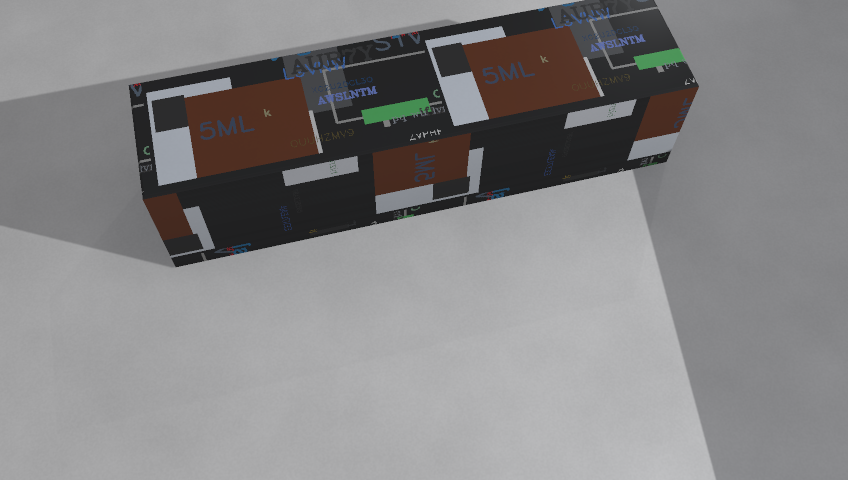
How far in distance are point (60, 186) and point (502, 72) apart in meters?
0.158

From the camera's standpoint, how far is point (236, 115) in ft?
0.898

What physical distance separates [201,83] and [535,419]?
14.7cm

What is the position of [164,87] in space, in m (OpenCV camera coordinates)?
(-0.081, -0.048, 0.279)

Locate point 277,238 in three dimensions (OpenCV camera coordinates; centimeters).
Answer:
(-4.9, -0.1, 29.6)

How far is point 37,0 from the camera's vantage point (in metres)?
0.355

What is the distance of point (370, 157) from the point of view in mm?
270

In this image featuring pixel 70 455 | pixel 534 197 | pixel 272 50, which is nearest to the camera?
pixel 70 455

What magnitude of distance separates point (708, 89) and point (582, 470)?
15.7 cm

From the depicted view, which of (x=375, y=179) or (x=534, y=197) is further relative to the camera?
(x=534, y=197)

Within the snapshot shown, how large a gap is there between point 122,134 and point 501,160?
139mm

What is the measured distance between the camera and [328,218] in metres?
0.294

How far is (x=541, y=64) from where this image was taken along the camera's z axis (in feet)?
0.936

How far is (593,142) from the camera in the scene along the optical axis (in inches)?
11.63

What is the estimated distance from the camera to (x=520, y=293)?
0.962 ft

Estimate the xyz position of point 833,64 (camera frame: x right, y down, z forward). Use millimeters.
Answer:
(158, -68, 344)

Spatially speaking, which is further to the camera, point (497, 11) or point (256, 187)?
point (497, 11)

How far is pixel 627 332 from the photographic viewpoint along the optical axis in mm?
287

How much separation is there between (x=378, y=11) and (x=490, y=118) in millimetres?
104

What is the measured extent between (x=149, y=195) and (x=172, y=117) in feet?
0.093

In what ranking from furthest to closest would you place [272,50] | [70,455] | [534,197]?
[272,50] > [534,197] > [70,455]

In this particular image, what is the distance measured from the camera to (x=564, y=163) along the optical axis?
302 mm

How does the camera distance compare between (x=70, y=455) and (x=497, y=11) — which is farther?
(x=497, y=11)
